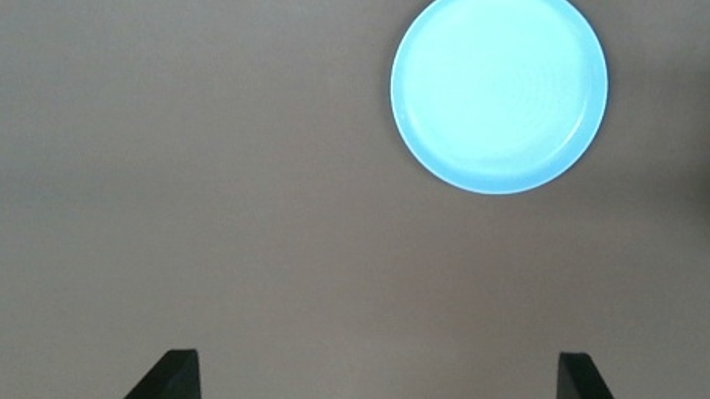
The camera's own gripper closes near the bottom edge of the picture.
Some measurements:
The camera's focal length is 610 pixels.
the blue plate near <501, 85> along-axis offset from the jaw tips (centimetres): 37.6
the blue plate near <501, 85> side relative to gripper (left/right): right
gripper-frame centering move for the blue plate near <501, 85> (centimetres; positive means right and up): [8.4, 9.2]
